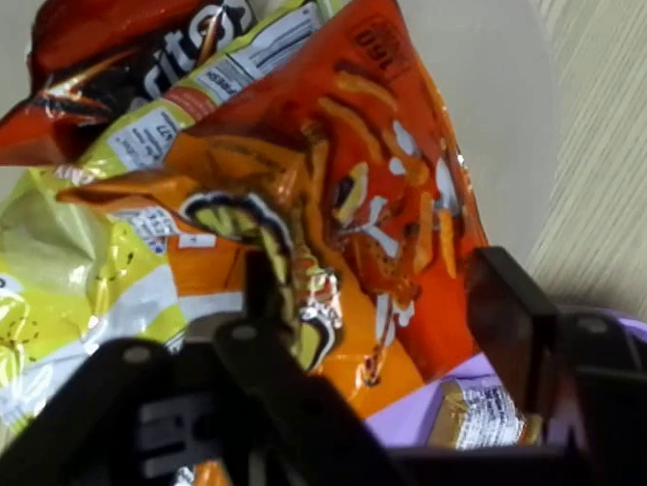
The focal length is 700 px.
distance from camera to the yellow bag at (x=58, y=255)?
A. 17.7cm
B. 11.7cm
A
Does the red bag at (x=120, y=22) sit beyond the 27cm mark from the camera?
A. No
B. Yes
A
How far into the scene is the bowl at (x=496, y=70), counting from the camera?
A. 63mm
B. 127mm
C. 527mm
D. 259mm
D
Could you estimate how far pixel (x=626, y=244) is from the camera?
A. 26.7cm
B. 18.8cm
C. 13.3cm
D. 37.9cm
D
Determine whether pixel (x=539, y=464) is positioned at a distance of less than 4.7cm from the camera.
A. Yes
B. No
B
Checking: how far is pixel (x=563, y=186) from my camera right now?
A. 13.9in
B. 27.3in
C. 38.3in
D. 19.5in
A
